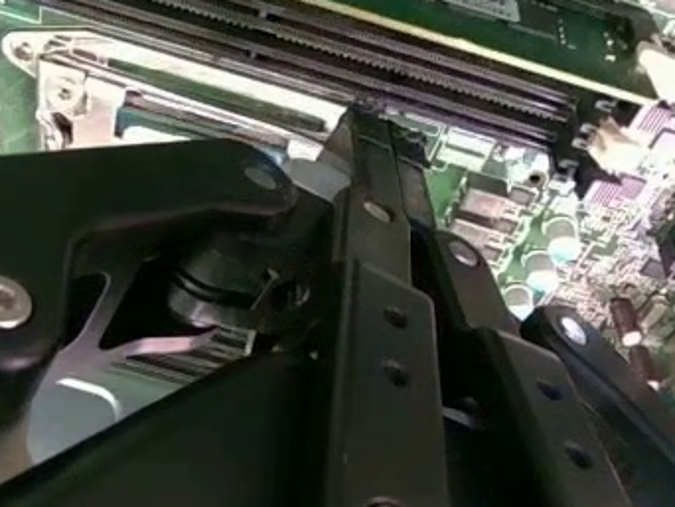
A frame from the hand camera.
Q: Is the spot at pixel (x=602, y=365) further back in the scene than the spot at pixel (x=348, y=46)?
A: No.
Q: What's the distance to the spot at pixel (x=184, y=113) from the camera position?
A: 0.182 m.
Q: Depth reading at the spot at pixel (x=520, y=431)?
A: 0.085 m.
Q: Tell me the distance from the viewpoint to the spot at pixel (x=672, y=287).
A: 0.210 m.
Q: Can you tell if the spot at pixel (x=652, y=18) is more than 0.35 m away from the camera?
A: No.
